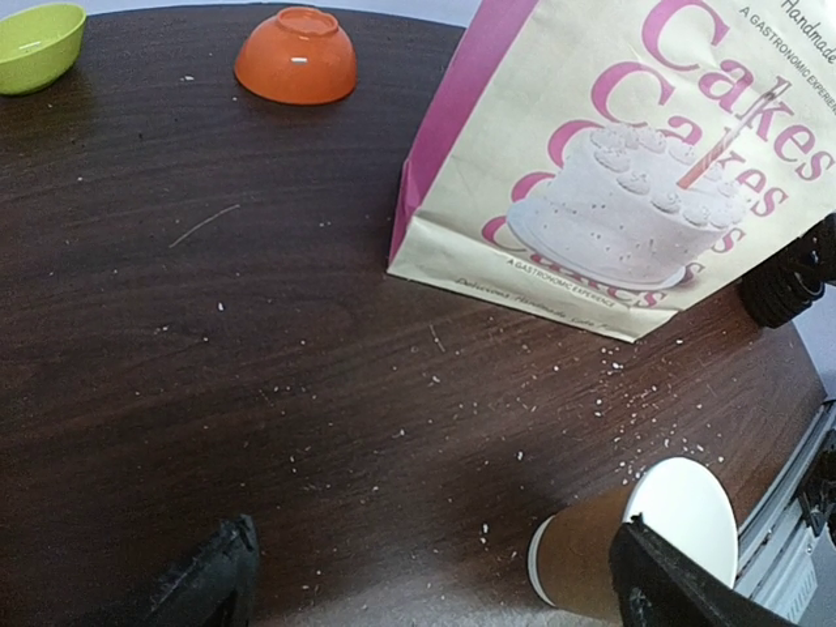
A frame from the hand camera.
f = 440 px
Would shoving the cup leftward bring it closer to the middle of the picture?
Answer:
yes
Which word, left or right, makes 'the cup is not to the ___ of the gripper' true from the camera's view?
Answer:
left
